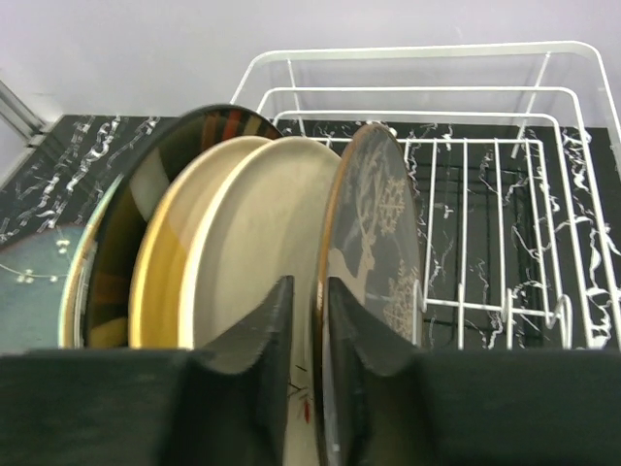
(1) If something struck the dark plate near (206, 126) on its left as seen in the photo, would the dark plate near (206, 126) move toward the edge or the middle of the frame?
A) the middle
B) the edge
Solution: A)
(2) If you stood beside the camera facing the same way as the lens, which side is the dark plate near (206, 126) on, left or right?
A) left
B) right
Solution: A)
